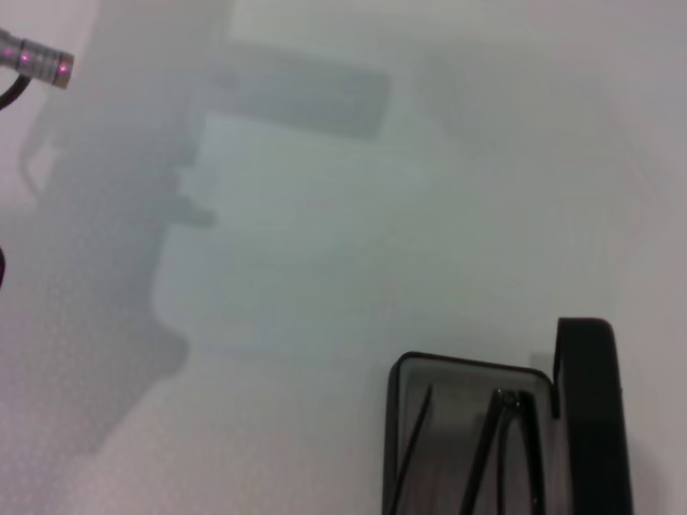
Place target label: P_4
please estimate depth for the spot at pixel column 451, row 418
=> 275 mm
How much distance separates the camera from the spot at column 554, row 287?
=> 323 mm
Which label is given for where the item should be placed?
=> P_4
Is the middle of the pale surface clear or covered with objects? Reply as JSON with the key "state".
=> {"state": "clear"}
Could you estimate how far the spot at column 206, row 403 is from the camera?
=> 263 mm
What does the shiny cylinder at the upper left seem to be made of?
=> It seems to be made of metal.
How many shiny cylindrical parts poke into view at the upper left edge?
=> There is one shiny cylindrical part.
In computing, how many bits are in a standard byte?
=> A standard byte has eight bits.
